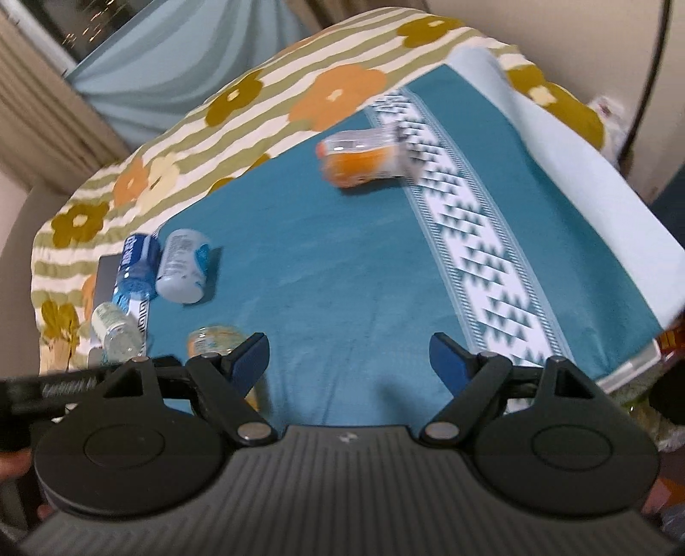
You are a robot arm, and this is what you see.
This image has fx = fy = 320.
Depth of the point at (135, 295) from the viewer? Approximately 40.0 centimetres
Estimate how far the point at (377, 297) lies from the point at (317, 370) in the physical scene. Approximately 8.2 centimetres
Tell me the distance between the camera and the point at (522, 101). Approximately 23.0 centimetres
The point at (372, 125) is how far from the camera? Approximately 37.6 centimetres
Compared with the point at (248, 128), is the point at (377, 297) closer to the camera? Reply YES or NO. YES
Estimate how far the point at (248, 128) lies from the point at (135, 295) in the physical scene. Approximately 64.8 centimetres
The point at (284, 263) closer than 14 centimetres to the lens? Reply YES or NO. NO
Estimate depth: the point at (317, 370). Approximately 26.5 centimetres
